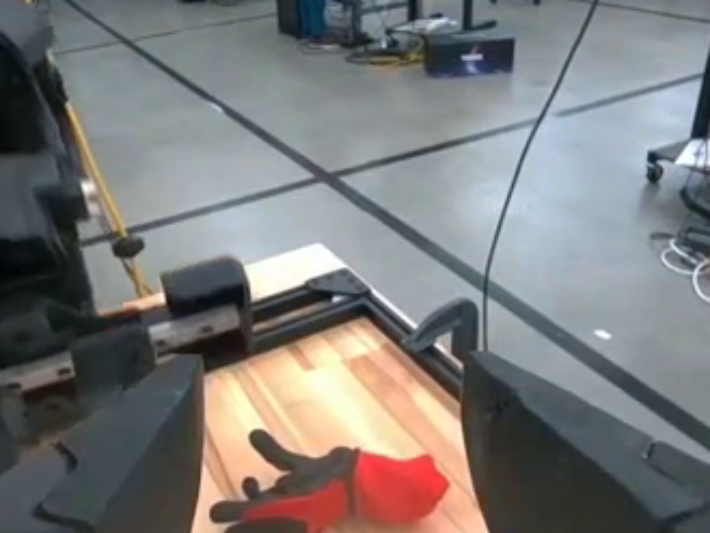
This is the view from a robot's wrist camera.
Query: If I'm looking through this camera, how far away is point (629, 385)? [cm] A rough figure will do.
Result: The z-distance from the camera to point (629, 385) is 207 centimeters.
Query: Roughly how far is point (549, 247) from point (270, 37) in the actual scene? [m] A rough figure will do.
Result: The distance of point (549, 247) from point (270, 37) is about 3.93 meters.
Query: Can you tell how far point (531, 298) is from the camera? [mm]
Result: The distance between the lens and point (531, 298) is 2464 millimeters.
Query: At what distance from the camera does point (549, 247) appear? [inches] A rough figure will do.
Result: The camera is separated from point (549, 247) by 109 inches.
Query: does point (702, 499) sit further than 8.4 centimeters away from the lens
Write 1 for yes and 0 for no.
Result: 0
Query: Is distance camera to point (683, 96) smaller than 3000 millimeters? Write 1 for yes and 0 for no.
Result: 0
